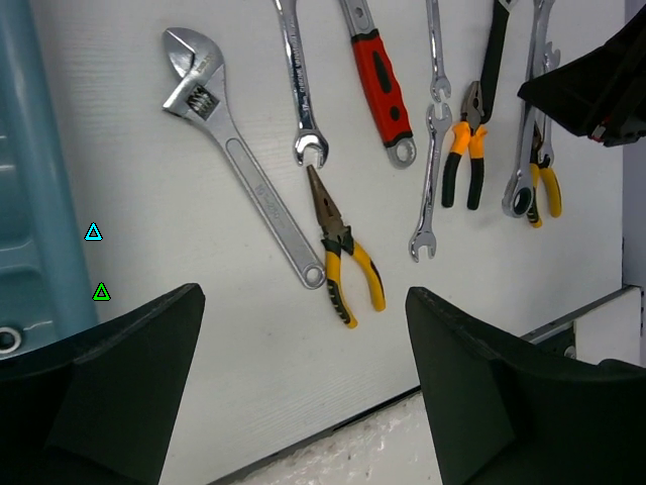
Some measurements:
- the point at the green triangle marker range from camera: 29.9 centimetres
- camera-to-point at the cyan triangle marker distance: 29.1 centimetres
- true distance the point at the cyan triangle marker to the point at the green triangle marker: 4.6 centimetres
